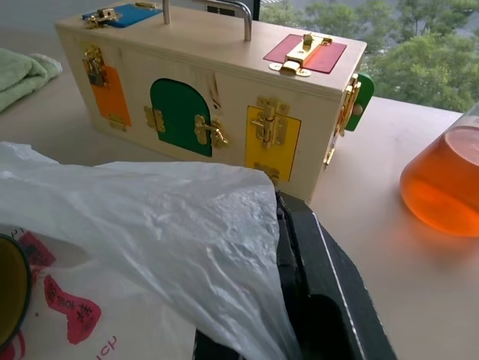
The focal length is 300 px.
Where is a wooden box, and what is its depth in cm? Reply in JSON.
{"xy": [195, 85], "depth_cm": 24.2}
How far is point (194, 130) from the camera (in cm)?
27.5
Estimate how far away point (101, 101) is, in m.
0.310
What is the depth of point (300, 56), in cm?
21.9
